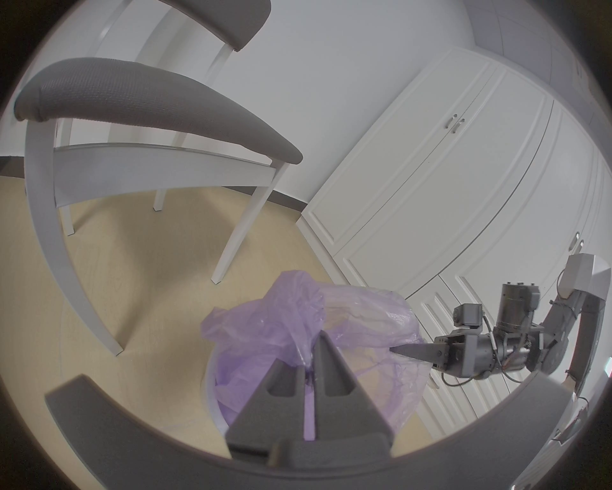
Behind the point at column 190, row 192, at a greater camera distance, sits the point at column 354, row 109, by 0.20 metres.
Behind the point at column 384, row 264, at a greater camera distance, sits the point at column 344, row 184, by 0.18 metres.
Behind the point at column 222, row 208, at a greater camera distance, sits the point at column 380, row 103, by 0.12 metres.
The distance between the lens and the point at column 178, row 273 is 0.40 metres.
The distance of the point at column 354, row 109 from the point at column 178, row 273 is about 1.28 metres.
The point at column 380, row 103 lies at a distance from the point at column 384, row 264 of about 1.12 metres.
